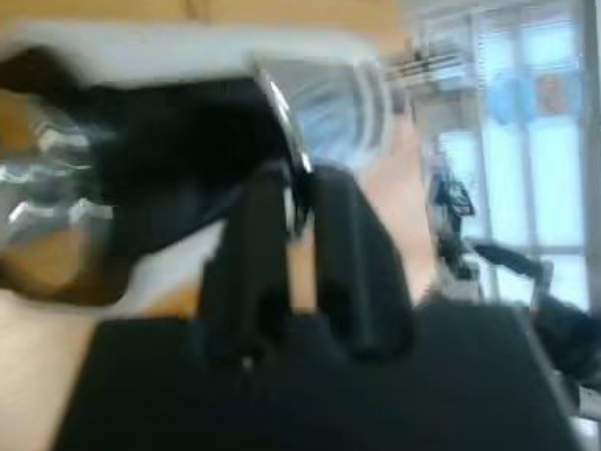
The camera depth at the point at (512,102) is 2.3 m.
Looking through the camera, the point at (536,27) is about 2.1 m away.
The point at (597,251) has a depth from the camera of 2.4 m.
From the viewpoint of this photo, the point at (554,207) is 2.4 m away.
The distance between the lens and the point at (529,74) is 2.2 m.
The point at (506,41) sits 2.1 m from the camera.
The distance from the camera to the point at (543,96) is 2.2 m.
